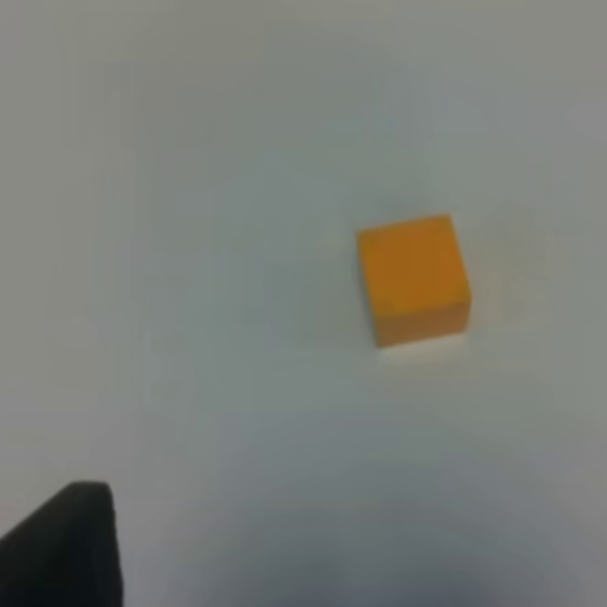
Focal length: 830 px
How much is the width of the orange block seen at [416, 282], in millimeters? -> 37mm
